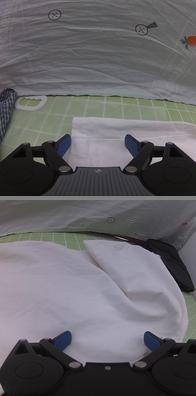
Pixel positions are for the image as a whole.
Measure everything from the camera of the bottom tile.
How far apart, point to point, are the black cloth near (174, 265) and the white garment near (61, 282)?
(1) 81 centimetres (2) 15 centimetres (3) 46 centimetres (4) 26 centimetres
3
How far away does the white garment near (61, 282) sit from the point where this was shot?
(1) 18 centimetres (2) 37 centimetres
1
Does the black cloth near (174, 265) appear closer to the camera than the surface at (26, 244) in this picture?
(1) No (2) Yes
1
